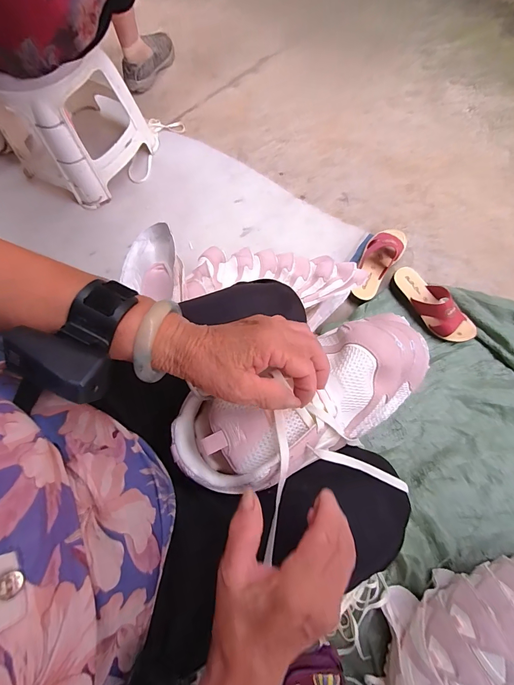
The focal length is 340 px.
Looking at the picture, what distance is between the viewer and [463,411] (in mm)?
765

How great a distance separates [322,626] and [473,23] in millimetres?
1710

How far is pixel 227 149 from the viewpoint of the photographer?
96.7cm

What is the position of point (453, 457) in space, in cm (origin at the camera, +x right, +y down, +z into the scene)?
(41.6, 24.3, 72.6)

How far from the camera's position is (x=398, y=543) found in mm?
342

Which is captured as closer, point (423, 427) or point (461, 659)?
point (461, 659)

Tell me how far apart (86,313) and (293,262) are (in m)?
0.542

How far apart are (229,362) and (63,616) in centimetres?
17.7

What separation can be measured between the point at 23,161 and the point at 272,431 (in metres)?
0.982

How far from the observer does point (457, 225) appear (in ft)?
2.978

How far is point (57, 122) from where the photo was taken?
0.723m

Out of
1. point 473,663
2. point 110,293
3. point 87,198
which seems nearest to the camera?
point 110,293

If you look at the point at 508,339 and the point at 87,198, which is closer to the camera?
the point at 508,339

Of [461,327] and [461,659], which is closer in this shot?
[461,659]

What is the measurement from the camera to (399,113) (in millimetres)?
1025

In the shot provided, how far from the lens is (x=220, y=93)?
1042 mm

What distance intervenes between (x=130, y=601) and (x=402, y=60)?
57.92 inches

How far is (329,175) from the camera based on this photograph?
3.137 feet

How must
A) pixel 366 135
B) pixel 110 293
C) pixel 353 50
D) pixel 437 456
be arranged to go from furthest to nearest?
pixel 353 50 → pixel 366 135 → pixel 437 456 → pixel 110 293

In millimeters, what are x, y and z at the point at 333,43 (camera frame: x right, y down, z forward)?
(254, -993, 1138)

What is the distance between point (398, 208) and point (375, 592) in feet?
2.923

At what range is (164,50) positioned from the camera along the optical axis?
1.042 m

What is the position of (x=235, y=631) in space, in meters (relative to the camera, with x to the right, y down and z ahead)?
(-0.013, 0.181, 0.215)
